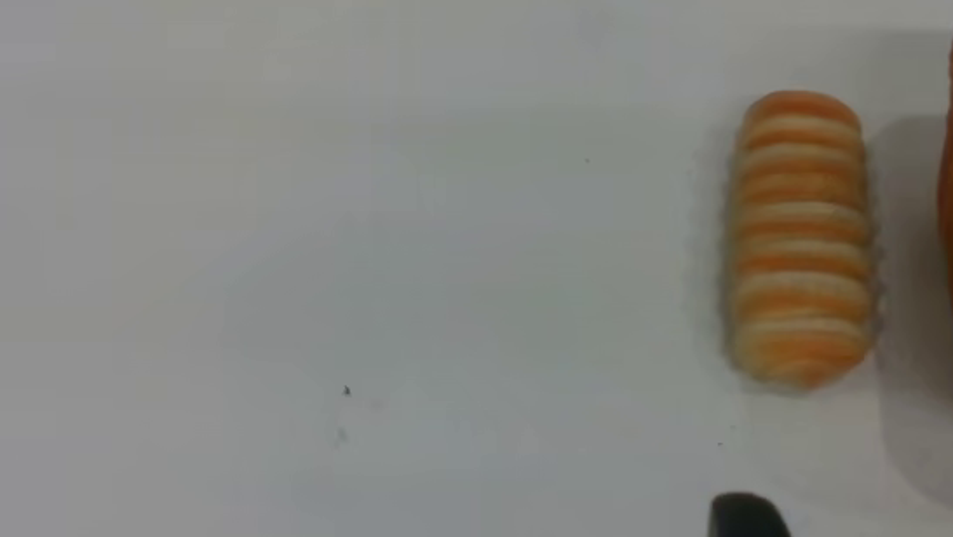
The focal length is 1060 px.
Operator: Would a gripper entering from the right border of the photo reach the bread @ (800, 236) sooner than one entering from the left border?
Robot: yes
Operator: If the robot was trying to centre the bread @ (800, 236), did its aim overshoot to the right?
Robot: no
